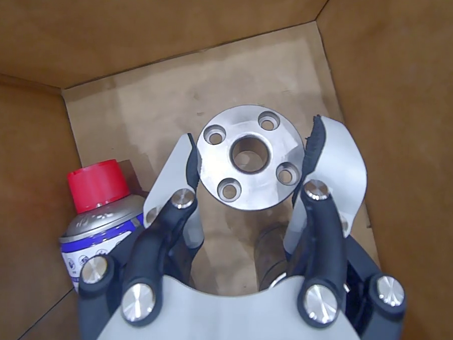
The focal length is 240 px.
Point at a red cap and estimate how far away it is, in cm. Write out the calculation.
Pixel: (97, 184)
Edge pixels: (91, 165), (104, 204)
Size in the image = sqrt((104 - 91)^2 + (204 - 165)^2) = 41 px
True size: about 2.6 cm
Depth = focal length * true size / size in the image = 240 * 2.6 / 41 = 15.2 cm
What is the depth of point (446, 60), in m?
0.086
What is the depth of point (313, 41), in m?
0.186
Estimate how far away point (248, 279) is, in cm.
20.0
